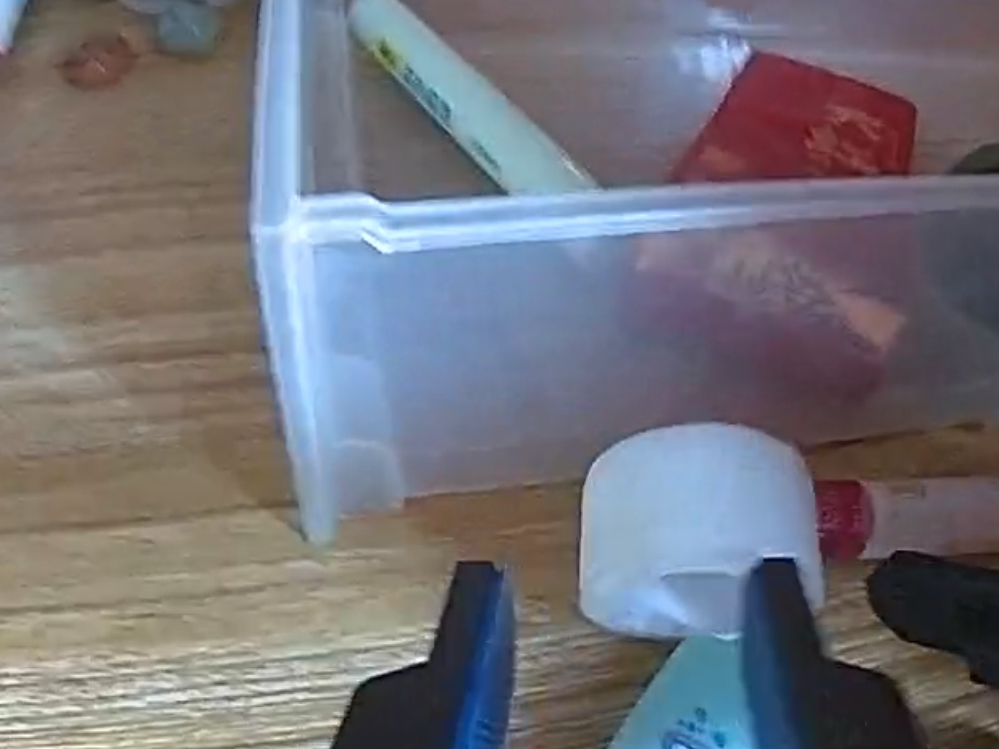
Turn the image a quarter turn anticlockwise: which of the white roll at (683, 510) or the red packet at (809, 313) is then nearer the left-hand edge?

The red packet

Is a small rightward camera yaw a good way to centre the white roll?

Yes

If pixels are streamed from the bottom row upward, does the white roll arrive after the red packet at (809, 313)?

No

